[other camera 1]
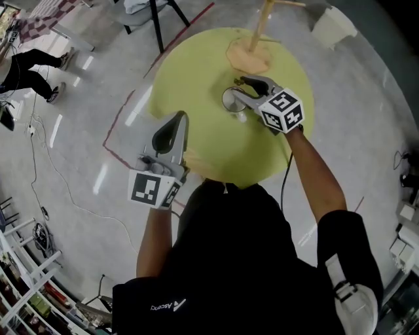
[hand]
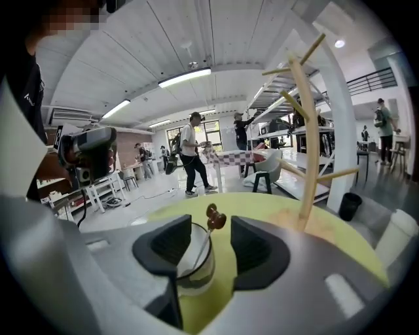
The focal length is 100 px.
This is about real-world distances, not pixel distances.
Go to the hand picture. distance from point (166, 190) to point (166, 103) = 3.26 m
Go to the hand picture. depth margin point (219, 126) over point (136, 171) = 1.20 m
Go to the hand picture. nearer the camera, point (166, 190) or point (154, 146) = point (166, 190)
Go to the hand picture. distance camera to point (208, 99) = 3.65 m
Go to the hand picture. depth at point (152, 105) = 3.18 m
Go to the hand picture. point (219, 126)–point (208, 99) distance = 1.85 m
